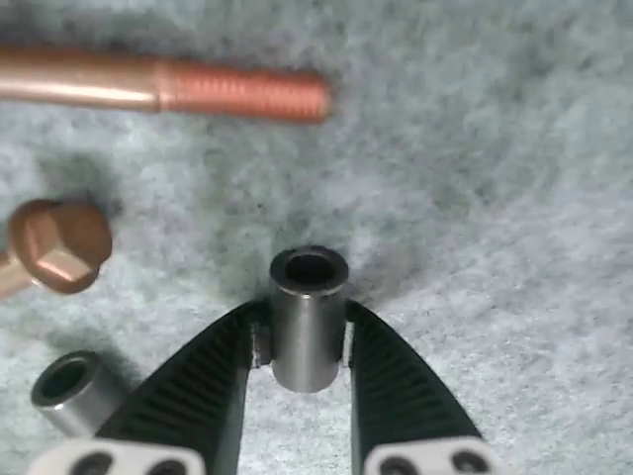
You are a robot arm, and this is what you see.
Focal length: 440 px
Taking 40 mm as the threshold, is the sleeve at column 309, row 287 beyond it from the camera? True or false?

True.

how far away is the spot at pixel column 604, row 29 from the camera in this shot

86 mm.

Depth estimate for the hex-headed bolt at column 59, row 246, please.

85 mm.

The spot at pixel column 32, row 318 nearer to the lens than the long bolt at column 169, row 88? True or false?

False.

